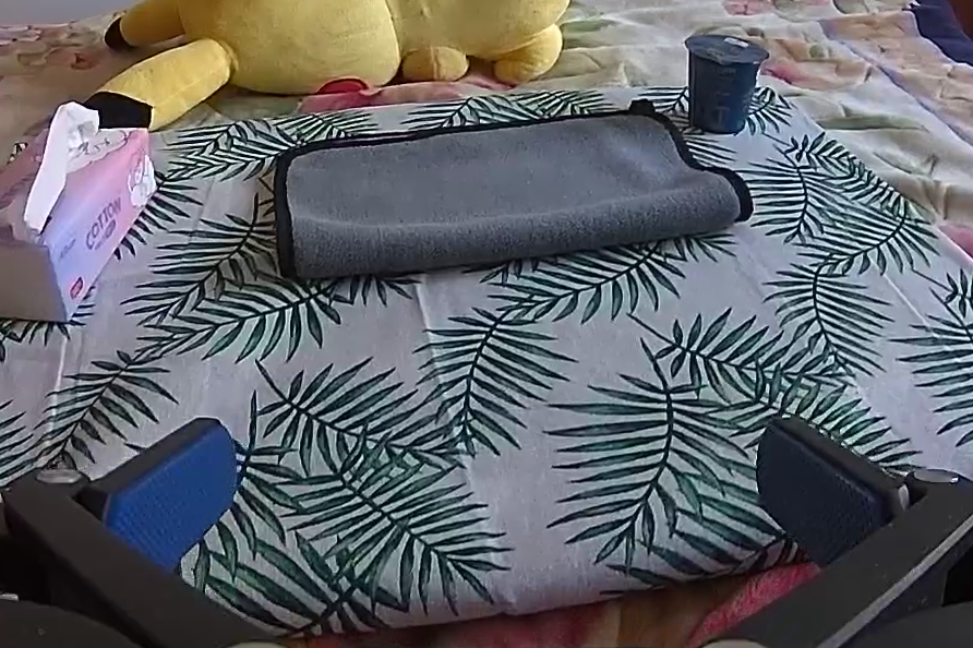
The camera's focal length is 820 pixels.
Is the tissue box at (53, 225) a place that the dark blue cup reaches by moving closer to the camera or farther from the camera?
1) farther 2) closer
2)
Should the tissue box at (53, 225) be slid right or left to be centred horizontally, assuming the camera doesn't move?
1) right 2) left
1)
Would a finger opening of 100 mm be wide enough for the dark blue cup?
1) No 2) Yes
2)
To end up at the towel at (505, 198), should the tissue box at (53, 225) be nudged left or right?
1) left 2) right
2)
